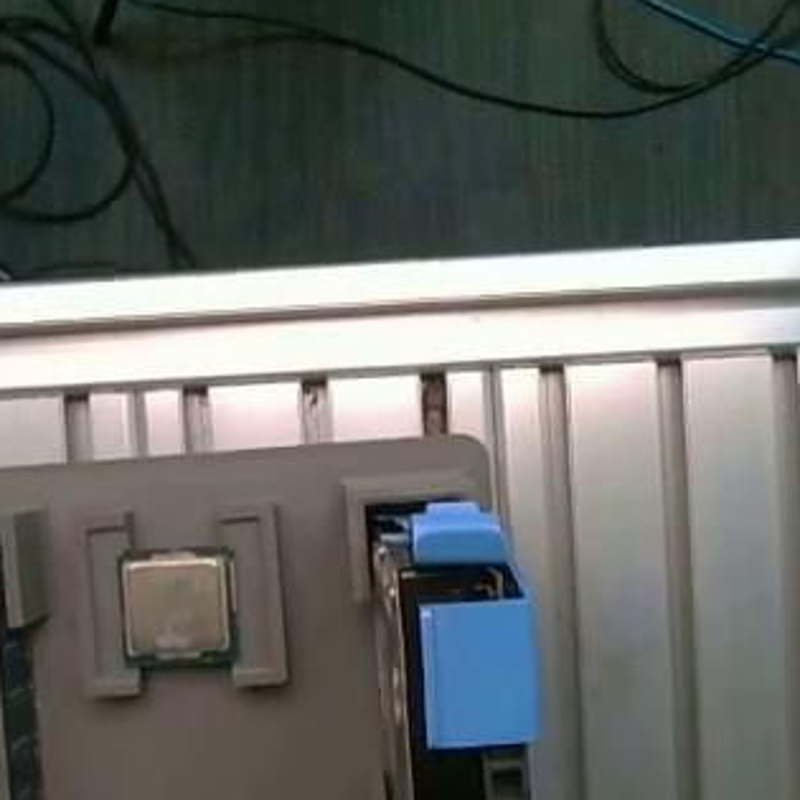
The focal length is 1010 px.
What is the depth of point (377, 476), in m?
0.326
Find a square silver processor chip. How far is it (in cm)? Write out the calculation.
Position in the image: (176, 593)
Edge pixels: (174, 551), (181, 665)
Span in the image = √((181 − 174)² + (665 − 551)²) = 114 px
Real span ≈ 3.7 cm
Distance = focal length × real span / span in the image = 1010 × 3.7 / 114 = 32.8 cm
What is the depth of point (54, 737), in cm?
33.2
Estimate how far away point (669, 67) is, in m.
1.144
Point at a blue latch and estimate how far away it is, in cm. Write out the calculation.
Position in the image: (481, 648)
Edge pixels: (421, 629), (532, 620)
Span in the image = √((532 − 421)² + (629 − 620)²) = 111 px
Real span ≈ 2.0 cm
Distance = focal length × real span / span in the image = 1010 × 2.0 / 111 = 18.2 cm
